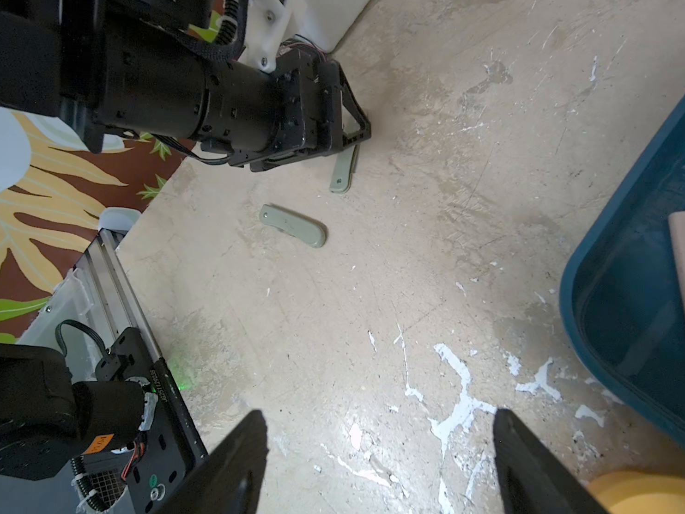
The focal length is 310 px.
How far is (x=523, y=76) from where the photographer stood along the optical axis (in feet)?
0.920

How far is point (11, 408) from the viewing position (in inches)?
10.20

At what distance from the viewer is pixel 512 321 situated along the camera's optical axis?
227 millimetres

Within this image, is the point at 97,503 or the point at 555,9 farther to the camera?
the point at 97,503

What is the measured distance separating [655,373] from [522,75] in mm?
256

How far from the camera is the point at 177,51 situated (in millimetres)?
188

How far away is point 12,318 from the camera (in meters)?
0.537

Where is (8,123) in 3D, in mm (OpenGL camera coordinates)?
(-397, 150, -419)

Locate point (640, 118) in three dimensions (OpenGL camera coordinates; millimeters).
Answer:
(239, 104, -222)

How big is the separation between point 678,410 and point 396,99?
0.340 metres

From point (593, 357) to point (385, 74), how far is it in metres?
0.341

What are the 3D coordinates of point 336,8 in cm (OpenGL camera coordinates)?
(-0.5, 28.7, -38.5)

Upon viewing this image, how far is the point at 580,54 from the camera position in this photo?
0.260m

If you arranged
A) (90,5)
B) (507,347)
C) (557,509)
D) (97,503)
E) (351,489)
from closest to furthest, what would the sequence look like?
(557,509), (90,5), (507,347), (351,489), (97,503)

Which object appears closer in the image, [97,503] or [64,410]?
[64,410]

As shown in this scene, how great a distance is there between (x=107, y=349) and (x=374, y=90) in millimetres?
458

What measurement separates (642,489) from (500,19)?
38.4cm

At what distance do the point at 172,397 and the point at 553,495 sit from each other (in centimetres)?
39.6

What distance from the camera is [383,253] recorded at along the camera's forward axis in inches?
11.70

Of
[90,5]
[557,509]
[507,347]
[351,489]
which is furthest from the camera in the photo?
[351,489]

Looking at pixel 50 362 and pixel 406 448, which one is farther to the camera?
pixel 50 362

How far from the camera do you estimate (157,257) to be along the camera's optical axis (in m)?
0.462

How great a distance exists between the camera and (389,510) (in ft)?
0.764
